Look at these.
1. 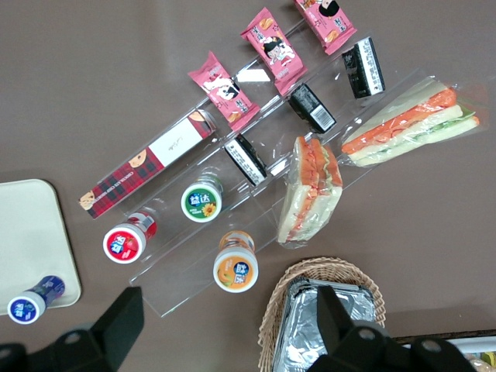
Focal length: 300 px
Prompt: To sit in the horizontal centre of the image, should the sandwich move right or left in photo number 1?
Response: left

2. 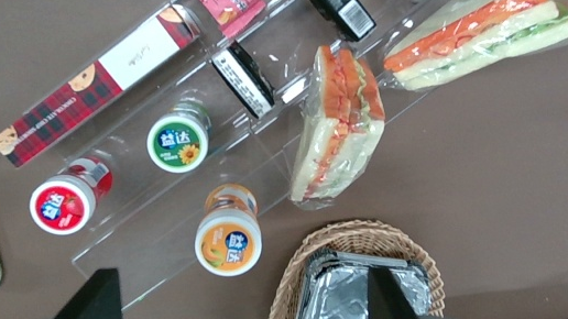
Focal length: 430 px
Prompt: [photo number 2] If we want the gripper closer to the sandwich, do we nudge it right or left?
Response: right

